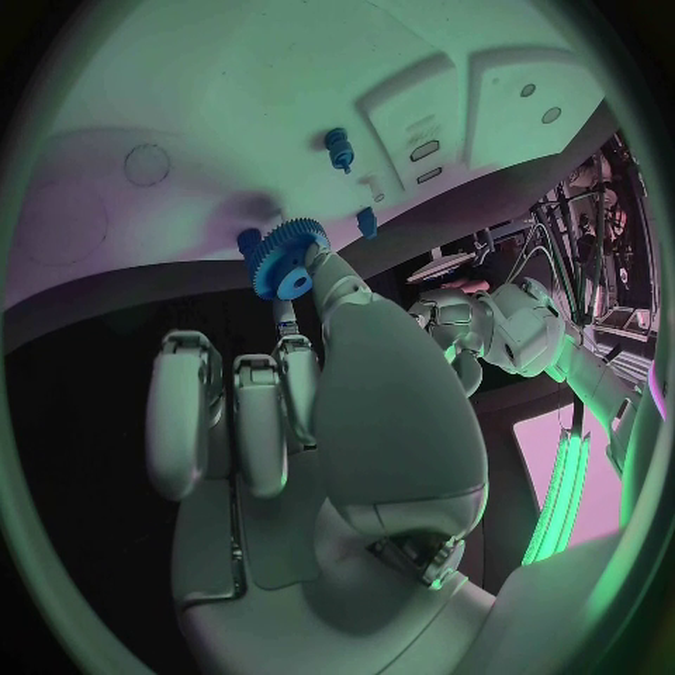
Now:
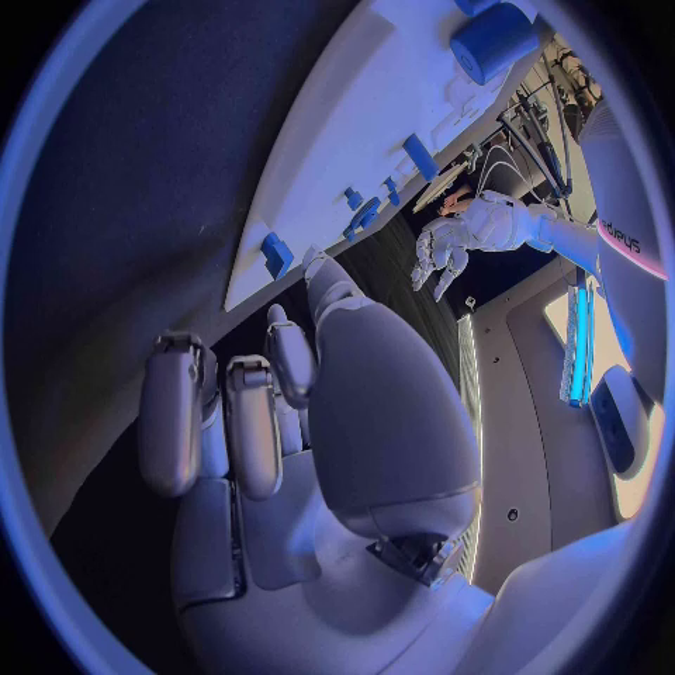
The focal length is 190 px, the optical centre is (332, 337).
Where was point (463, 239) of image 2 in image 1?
[487, 346]
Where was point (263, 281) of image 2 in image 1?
out of view
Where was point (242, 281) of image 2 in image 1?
out of view
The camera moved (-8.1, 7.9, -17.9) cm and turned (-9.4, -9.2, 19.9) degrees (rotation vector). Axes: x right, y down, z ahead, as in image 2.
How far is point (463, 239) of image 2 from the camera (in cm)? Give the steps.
Same point in image 1: (487, 346)
Lens distortion: too large to triangulate
Depth ~ 31.4 cm
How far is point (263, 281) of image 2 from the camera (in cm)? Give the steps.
Same point in image 1: out of view, so can't triangulate
Depth ~ 23.4 cm
